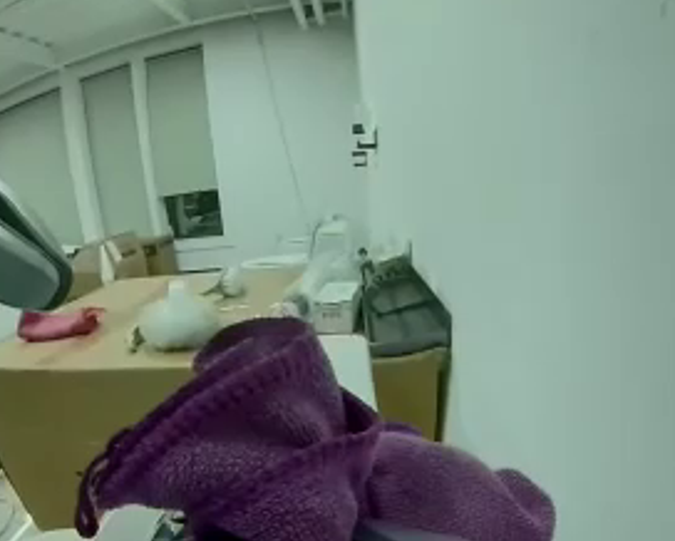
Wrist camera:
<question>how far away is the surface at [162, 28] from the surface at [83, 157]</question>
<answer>My estimate is 162.1 centimeters.</answer>
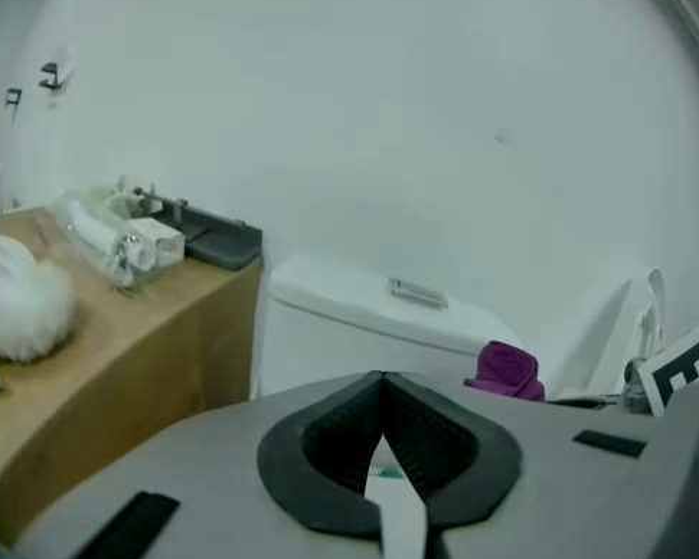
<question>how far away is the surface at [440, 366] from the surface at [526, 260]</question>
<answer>My estimate is 36.8 centimeters.</answer>
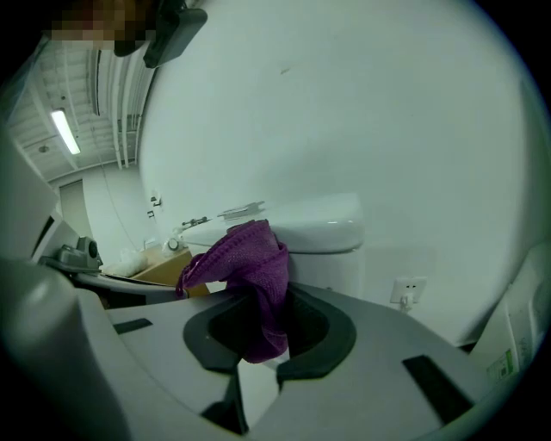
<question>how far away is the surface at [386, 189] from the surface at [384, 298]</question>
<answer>My estimate is 29.1 centimeters.</answer>
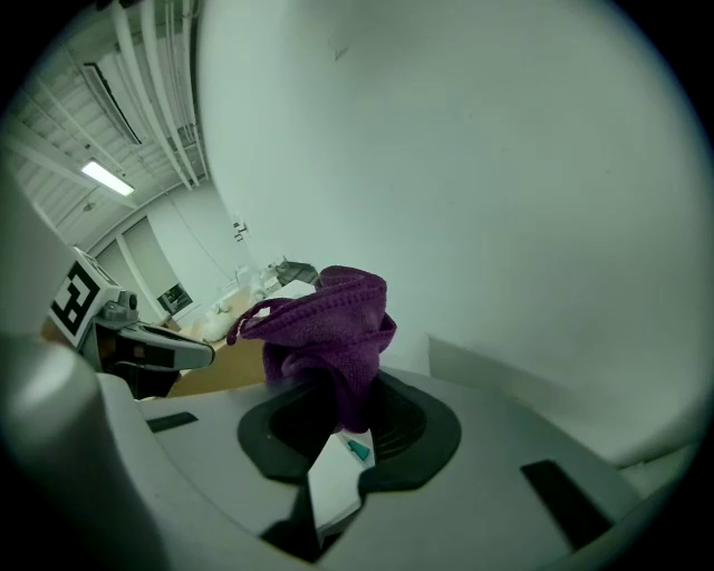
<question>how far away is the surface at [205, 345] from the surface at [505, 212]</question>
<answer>My estimate is 34.6 centimeters.</answer>
